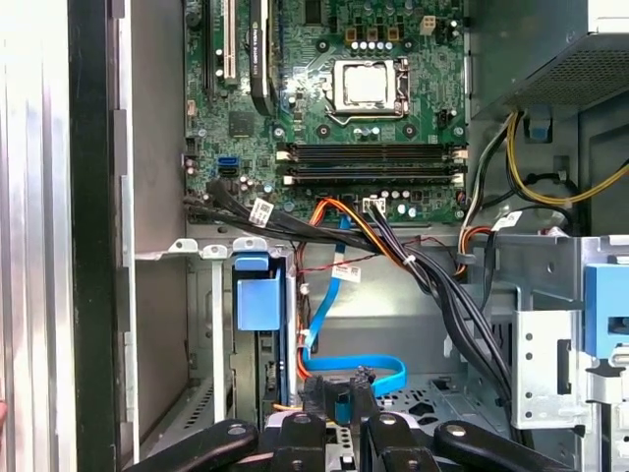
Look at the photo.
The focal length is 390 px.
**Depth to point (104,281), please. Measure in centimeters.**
18.2 centimeters or so.

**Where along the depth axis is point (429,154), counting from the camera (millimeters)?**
It's 332 millimeters away.

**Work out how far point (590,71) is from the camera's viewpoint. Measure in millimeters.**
248 millimeters.

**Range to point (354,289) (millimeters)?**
Roughly 359 millimeters.

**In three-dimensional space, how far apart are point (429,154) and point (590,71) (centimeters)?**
~12.1 centimeters

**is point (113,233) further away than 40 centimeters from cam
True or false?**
False

